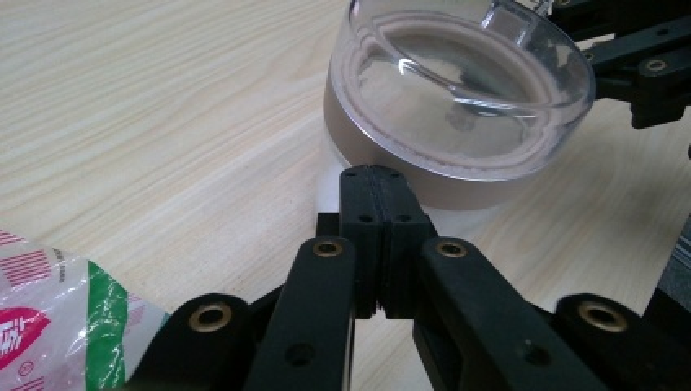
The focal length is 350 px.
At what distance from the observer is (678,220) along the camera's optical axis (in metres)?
0.219

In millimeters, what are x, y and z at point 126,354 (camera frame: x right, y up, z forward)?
(-61, -45, 98)

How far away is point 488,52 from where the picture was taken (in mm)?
129

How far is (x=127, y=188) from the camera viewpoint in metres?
0.181

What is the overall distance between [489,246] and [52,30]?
1.024ft

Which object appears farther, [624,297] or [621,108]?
[621,108]

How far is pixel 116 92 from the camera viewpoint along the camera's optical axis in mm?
215

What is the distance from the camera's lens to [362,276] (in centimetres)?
8.5

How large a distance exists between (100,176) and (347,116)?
0.146 meters

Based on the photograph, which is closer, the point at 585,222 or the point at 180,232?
the point at 180,232

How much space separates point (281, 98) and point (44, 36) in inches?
6.42

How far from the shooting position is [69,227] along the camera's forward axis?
0.545 ft

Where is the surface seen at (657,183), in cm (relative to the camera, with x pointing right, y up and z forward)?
(21.0, 0.8, 23.4)

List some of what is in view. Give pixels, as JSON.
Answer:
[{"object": "transparent lid", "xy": [463, 83]}]

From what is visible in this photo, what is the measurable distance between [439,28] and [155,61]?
0.636ft

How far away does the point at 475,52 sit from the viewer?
0.130 meters

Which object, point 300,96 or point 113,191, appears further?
point 300,96

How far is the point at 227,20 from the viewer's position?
0.267 metres
